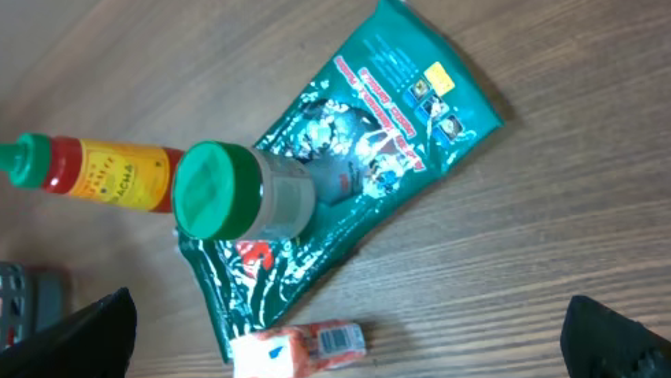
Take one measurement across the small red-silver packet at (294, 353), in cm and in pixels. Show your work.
Real span ≈ 8.4 cm
Edges: (234, 364), (364, 341)
Apparent span = √((364 − 234)² + (364 − 341)²) = 132 px
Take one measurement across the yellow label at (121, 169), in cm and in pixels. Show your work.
Real span ≈ 4.9 cm
Edges: (115, 203), (126, 144)
Apparent span = √((126 − 115)² + (203 − 144)²) = 60 px
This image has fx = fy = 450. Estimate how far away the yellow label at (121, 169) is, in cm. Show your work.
Depth = focal length × real span / apparent span = 450 × 4.9 / 60 = 36.8 cm
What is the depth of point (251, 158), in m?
0.29
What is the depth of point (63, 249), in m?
0.57
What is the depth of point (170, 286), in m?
0.43
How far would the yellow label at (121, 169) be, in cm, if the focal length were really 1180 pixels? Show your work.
Depth = focal length × real span / apparent span = 1180 × 4.9 / 60 = 96.4 cm
